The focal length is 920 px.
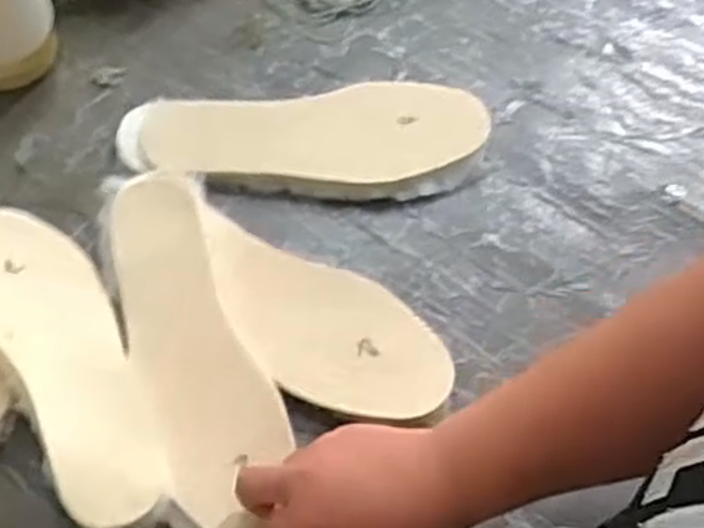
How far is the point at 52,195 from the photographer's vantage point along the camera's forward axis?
669mm

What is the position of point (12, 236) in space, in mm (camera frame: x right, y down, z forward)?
(-237, -19, 628)

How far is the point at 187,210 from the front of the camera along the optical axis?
2.086 ft

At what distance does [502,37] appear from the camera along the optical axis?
761 mm

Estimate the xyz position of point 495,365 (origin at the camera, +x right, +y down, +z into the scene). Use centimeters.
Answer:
(9.3, 6.8, 62.3)

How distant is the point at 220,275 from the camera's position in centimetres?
61.6

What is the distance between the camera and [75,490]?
1.720ft

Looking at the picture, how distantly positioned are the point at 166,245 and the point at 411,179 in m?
0.182

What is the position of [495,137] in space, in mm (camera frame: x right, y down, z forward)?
(105, -94, 708)

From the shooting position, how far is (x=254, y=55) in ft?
2.478

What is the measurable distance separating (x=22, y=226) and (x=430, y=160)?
29.5 centimetres

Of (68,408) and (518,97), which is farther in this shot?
(518,97)

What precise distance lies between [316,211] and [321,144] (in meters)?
0.049

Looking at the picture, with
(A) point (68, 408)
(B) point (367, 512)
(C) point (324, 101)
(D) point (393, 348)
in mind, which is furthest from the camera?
(C) point (324, 101)

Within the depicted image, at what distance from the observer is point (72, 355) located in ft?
1.857

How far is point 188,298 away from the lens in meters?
0.607

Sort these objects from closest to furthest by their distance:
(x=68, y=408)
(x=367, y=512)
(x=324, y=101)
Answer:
(x=367, y=512), (x=68, y=408), (x=324, y=101)

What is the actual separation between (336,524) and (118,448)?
0.147 meters

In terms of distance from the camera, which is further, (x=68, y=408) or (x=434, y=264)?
(x=434, y=264)

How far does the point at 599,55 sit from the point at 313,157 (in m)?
0.247

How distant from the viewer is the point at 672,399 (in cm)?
46.2

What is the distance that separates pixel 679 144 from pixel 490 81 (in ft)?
0.479
